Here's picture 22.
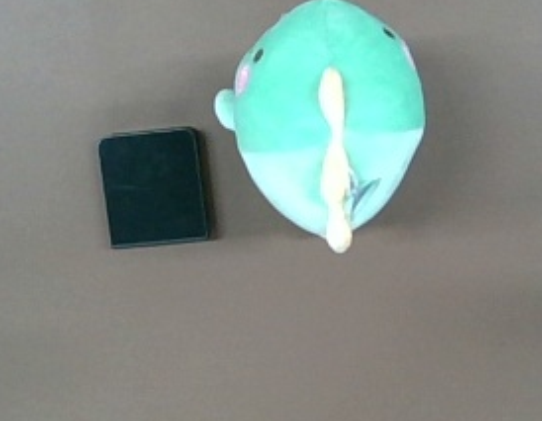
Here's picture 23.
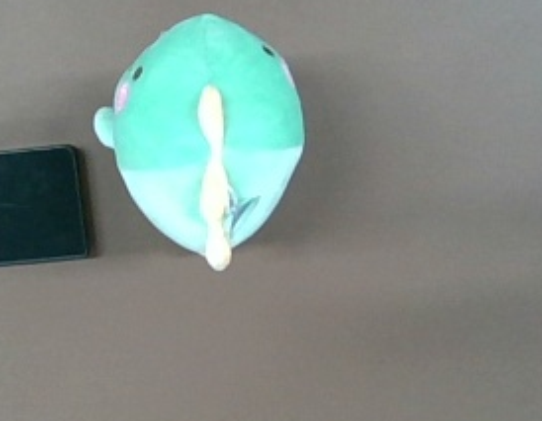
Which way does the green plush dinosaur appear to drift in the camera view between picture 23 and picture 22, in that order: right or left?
right
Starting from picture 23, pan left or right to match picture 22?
left
